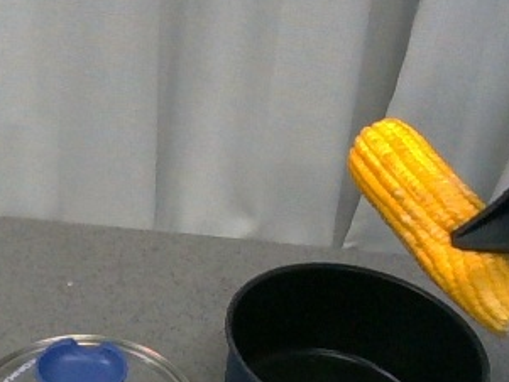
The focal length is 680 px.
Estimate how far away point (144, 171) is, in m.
0.679
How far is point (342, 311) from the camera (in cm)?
52.6
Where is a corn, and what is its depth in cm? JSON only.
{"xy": [420, 196], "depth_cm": 39.7}
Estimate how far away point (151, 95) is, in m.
0.633
